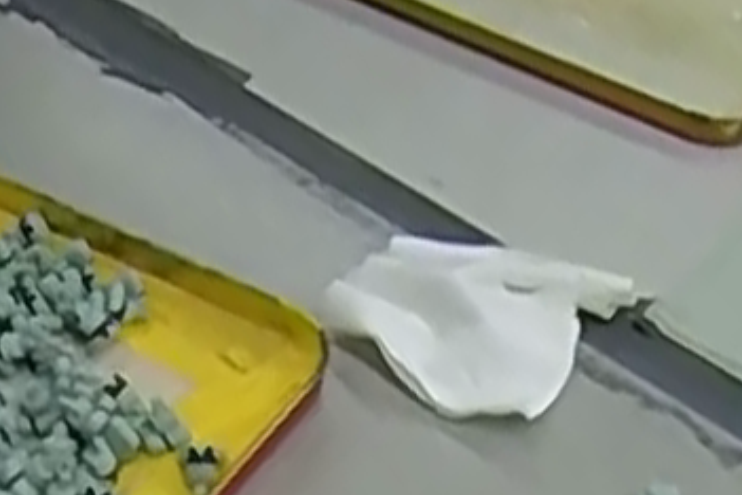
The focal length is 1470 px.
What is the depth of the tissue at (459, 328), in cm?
44.5
